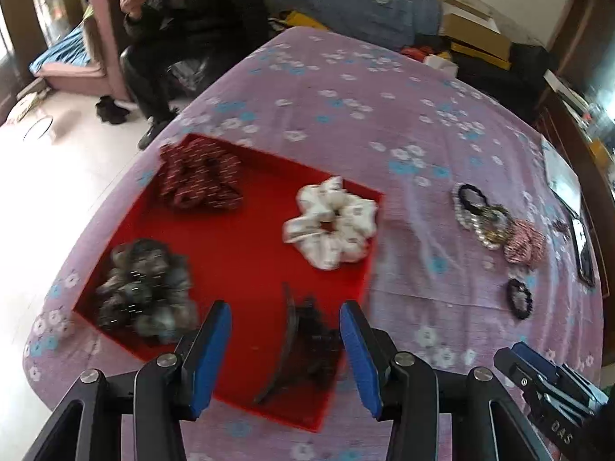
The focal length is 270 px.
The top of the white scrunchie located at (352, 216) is 0.039 metres above the table.
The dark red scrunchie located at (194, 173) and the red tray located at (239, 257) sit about 0.096 metres from each other.
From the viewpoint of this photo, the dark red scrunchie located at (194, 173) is 0.261 metres away.
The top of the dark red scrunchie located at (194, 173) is 0.050 metres above the table.
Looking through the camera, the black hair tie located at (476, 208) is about 0.310 metres away.
